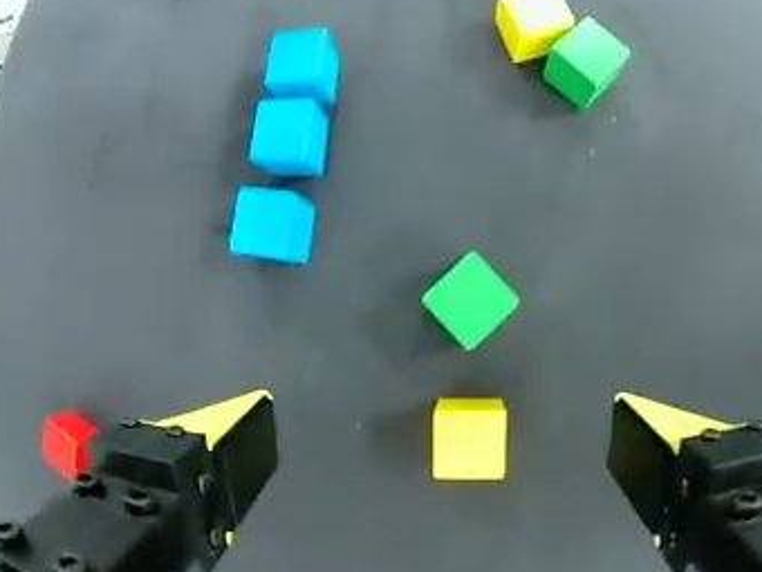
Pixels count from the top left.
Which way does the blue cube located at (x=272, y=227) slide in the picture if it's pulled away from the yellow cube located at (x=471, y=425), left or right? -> left
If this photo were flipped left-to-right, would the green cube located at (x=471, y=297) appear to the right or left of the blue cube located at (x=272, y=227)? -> left
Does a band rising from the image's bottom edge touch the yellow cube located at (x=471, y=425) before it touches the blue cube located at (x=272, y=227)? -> yes
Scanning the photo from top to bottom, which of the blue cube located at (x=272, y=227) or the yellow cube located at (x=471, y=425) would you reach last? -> the yellow cube
